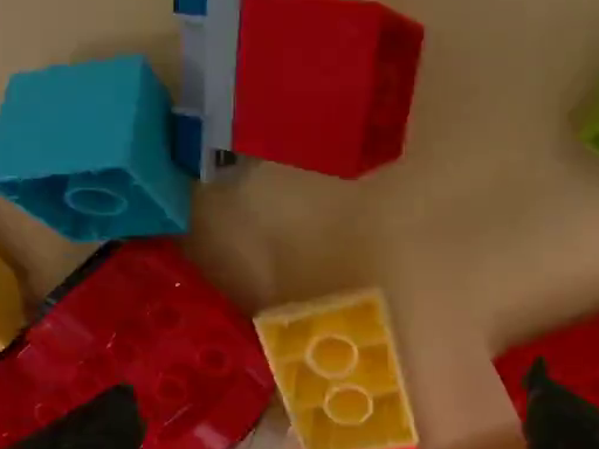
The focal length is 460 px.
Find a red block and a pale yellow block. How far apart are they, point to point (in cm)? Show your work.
Red block: at (326, 66), depth ≈ 8.7 cm
Pale yellow block: at (329, 346), depth ≈ 11.7 cm
Difference in the image plane ≈ 6.1 cm
Depth difference = 11.7 - 8.7 = 3.0 cm
Straight-line distance = sqrt(difference in the image plane^2 + depth difference^2) = sqrt(6.1^2 + 3.0^2) = 6.8 cm
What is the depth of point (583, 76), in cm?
11.2
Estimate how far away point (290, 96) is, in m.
0.092
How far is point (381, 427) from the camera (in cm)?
12.4
